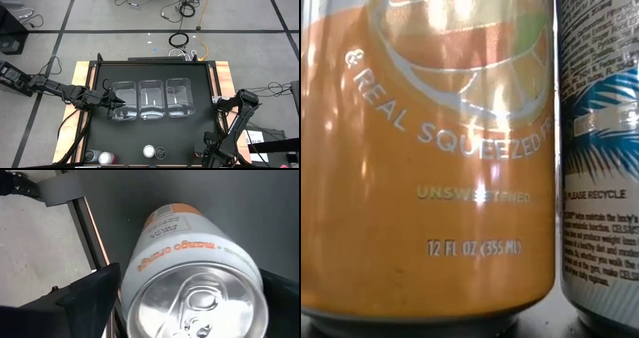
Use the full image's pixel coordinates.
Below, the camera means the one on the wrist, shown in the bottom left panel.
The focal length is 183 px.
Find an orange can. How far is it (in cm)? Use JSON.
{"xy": [191, 284], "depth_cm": 7.5}
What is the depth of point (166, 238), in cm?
8.2
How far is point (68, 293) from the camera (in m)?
0.066
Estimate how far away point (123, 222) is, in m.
0.196
